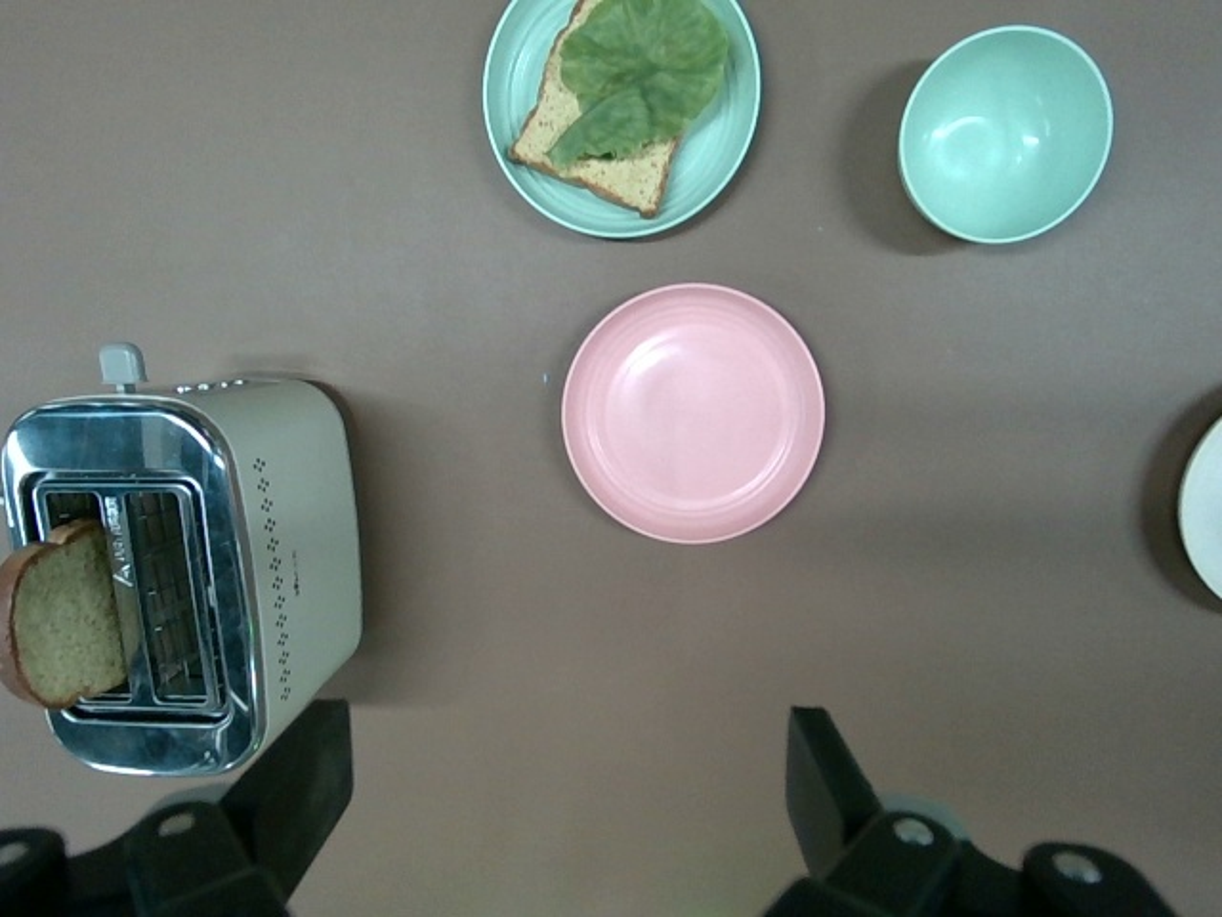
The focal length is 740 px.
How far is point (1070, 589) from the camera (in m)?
0.584
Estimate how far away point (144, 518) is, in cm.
46.0
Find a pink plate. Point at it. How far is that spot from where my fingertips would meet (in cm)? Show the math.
Where the fingertips would meet: at (570, 746), depth ~ 16.4 cm
Pink plate: at (694, 415), depth ~ 58.5 cm
Ahead = object depth - fingertip depth = 58.5 - 16.4 = 42.1 cm
Right of the fingertips ~ 7.1 cm
Down from the fingertips ~ -10.3 cm
Distance = sqrt(ahead**2 + right**2 + down**2) = sqrt(42.1**2 + 7.1**2 + (-10.3)**2) = 43.9 cm
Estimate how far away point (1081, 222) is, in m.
0.536
